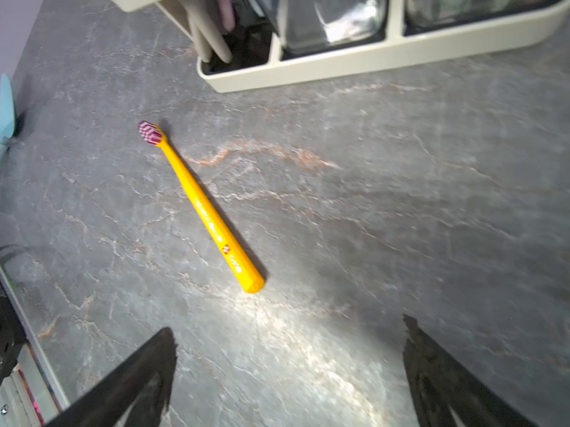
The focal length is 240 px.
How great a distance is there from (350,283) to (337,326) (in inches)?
1.01

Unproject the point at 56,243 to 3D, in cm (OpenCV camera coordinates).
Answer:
(-27.1, 3.4, 28.7)

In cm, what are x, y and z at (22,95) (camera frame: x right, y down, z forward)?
(-42.4, -17.7, 38.7)

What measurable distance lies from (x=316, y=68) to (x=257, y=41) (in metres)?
0.053

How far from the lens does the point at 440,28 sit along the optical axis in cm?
12.8

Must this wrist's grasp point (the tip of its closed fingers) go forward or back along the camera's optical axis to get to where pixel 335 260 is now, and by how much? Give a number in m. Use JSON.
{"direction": "forward", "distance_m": 0.054}

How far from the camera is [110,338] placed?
227 millimetres

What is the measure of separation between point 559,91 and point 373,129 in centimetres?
8.7

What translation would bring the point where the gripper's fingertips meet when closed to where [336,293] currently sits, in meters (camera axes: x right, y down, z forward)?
(0.030, -0.003, 0.051)

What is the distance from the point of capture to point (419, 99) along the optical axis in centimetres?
14.1

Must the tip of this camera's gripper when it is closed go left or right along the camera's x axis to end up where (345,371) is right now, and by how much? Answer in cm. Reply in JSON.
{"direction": "right", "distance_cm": 3.4}

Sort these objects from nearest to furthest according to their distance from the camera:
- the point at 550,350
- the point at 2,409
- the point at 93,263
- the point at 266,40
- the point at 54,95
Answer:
the point at 550,350
the point at 266,40
the point at 93,263
the point at 2,409
the point at 54,95

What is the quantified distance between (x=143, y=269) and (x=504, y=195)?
0.266 metres

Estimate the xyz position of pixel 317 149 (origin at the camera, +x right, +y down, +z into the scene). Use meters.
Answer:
(0.023, -0.041, 0.164)

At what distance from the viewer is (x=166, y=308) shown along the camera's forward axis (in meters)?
0.202

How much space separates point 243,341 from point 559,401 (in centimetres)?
16.1

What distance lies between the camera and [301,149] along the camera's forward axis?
169mm

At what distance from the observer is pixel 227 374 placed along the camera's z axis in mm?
171

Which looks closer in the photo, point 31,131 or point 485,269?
point 485,269

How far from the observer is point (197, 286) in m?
0.192

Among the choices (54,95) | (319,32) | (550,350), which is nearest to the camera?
(550,350)

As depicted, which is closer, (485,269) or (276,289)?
(485,269)

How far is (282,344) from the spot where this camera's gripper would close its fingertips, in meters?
0.069

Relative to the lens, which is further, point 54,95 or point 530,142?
point 54,95

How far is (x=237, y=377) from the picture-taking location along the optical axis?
0.168 meters

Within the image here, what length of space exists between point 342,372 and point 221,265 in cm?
10.6

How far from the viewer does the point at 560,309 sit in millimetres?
107
